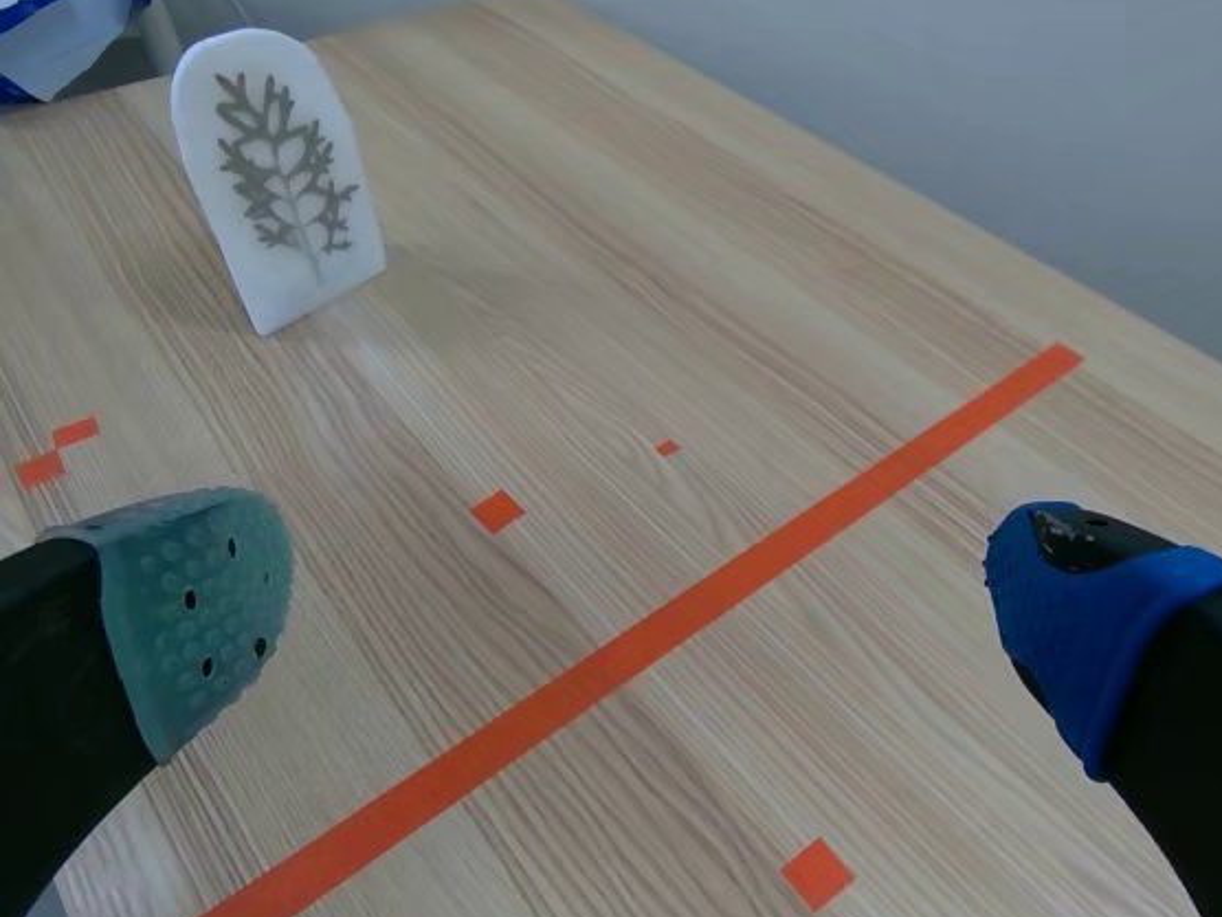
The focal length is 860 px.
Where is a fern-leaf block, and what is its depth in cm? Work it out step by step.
Location: (278, 172)
Edge pixels: (220, 36), (333, 299)
Apparent span = √((333 - 220)² + (299 - 36)²) = 286 px
Real span ≈ 14.2 cm
Depth = focal length × real span / apparent span = 860 × 14.2 / 286 = 42.7 cm
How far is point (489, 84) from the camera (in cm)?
69.3
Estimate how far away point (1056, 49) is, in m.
0.730
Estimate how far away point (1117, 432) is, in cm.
45.7
